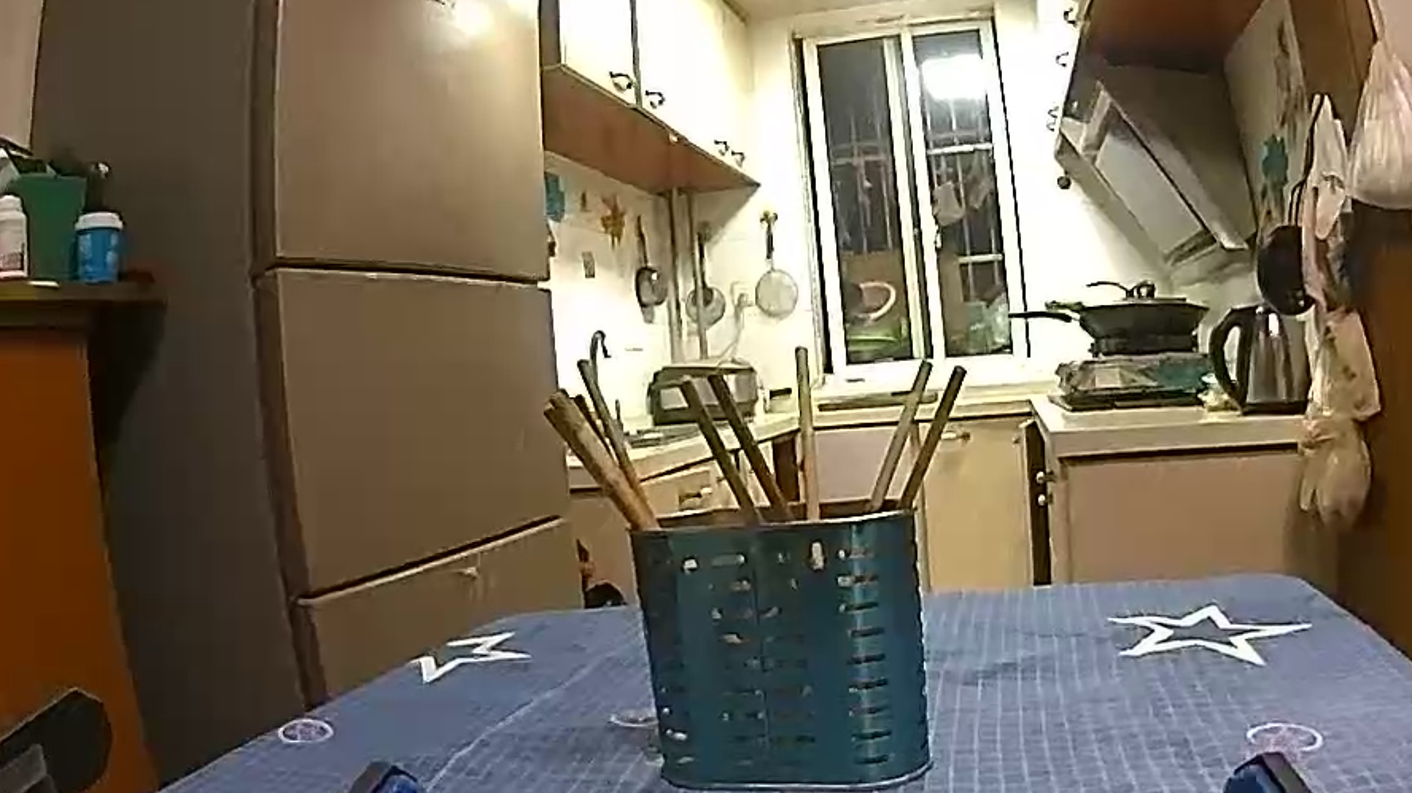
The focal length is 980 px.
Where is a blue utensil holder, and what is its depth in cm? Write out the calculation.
Location: (784, 633)
Opposite edges: (650, 659), (923, 644)
Span in pixels = sqrt((923 - 650)**2 + (659 - 644)**2) = 273 px
True span ~ 14.2 cm
Distance = focal length * true span / span in pixels = 980 * 14.2 / 273 = 51.0 cm
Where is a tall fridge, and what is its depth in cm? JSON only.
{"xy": [298, 67], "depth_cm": 89.1}
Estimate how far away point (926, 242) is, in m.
3.68
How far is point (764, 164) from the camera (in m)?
3.60
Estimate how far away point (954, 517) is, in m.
3.16
